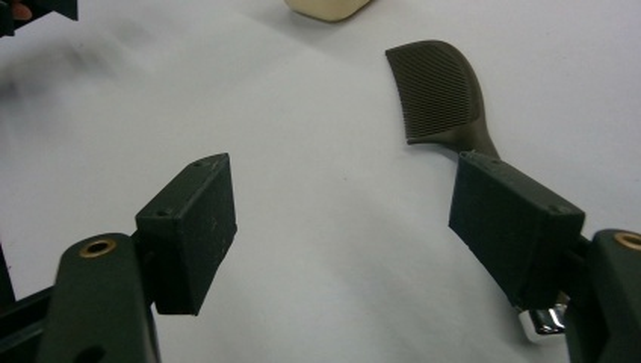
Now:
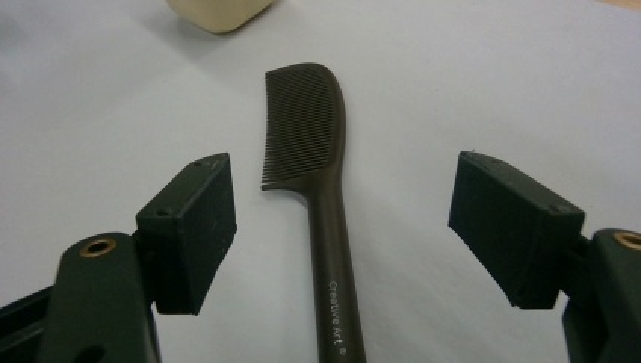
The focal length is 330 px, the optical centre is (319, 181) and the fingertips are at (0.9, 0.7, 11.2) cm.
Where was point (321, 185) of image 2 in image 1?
[466, 138]
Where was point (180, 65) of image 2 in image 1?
[299, 49]
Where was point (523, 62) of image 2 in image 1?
out of view
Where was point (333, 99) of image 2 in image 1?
[462, 68]
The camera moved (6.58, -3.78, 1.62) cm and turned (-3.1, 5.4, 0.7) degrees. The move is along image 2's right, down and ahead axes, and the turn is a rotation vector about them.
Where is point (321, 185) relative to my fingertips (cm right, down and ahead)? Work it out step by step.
Same point in image 1: (466, 138)
Lens distortion: small
With the camera's turn undone = (466, 138) rotated by (3.1, -5.4, -0.7) degrees = (431, 120)
Disparity in x = 431 - 321 = 110 px
Pixels from centre = 431 - 319 = 112 px
Depth = (focal length * move right - pixels from centre * move ahead) / disparity = (330 * 6.58 - 112 * 1.62) / 110 = (2171.4 - 181.44) / 110 = 1989.96 / 110 = 18.1 cm
Right of the camera = (x - centre x) * depth / focal length = (321 - 319) * 18.1 / 330 = 0.1 cm
Down from the camera = (y - centre y) * depth / focal length = (185 - 181) * 18.1 / 330 = 0.2 cm
From the fingertips = (right, down, depth) - fingertips = (0.1, 0.2, 18.1) - (0.9, 0.7, 11.2) = (-0.8, -0.5, 6.9) cm
If I closed now, would that point be between the fingertips? no
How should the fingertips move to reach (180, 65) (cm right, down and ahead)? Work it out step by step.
Same point in image 1: (299, 49)
Lens distortion: small
With the camera's turn undone = (299, 49) rotated by (3.1, -5.4, -0.7) degrees = (265, 27)
Disparity in x = 265 - 180 = 85 px
Pixels from centre = 265 - 319 = -54 px
Depth = (focal length * move right - pixels from centre * move ahead) / disparity = (330 * 6.58 - (-54) * 1.62) / 85 = (2171.4 - (-87.48)) / 85 = 2258.88 / 85 = 26.6 cm
Right of the camera = (x - centre x) * depth / focal length = (180 - 319) * 26.6 / 330 = -11.2 cm
Down from the camera = (y - centre y) * depth / focal length = (65 - 181) * 26.6 / 330 = -9.4 cm
From the fingertips = (right, down, depth) - fingertips = (-11.2, -9.4, 26.6) - (0.9, 0.7, 11.2) = (-12.1, -10.1, 15.4) cm
If I closed now, would that point be between the fingertips? no
